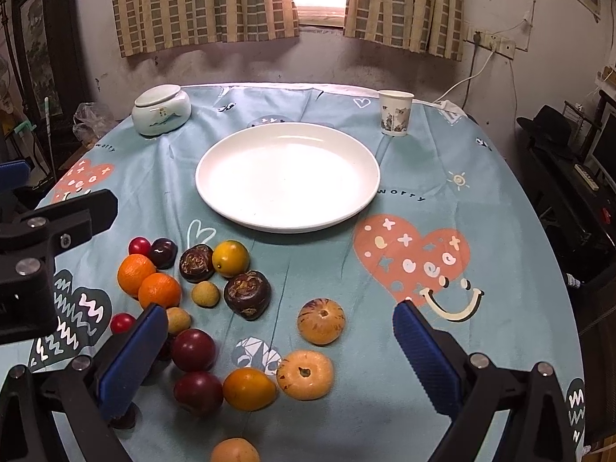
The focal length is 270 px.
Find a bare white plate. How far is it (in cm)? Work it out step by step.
Pixel: (287, 176)
Endpoints: (195, 177), (380, 177)
Size in the image = 380 - 195 = 185 px
True size ~ 24.7 cm
Depth = focal length * true size / size in the image = 270 * 24.7 / 185 = 36.0 cm
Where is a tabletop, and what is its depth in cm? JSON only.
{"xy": [485, 336], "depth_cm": 20.9}
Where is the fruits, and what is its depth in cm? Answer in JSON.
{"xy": [202, 301], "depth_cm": 25.2}
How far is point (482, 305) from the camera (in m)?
0.234
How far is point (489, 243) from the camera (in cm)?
28.6
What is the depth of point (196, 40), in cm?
90.2
